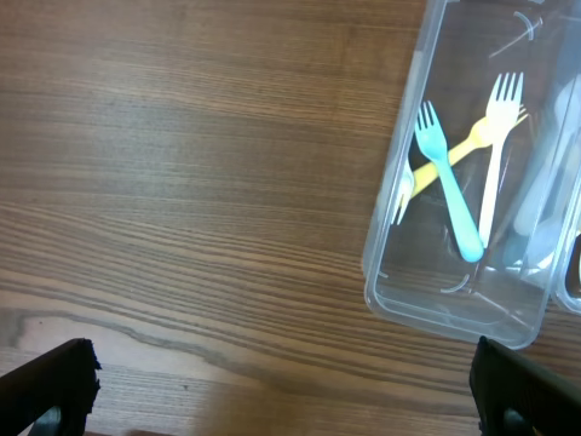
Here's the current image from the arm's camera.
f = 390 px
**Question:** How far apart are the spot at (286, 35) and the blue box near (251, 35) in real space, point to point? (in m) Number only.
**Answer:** No blue box visible

**Question:** does the fork container near (397, 259) sit further than 0.16 meters away from the lens
Reply YES or NO.
**Answer:** YES

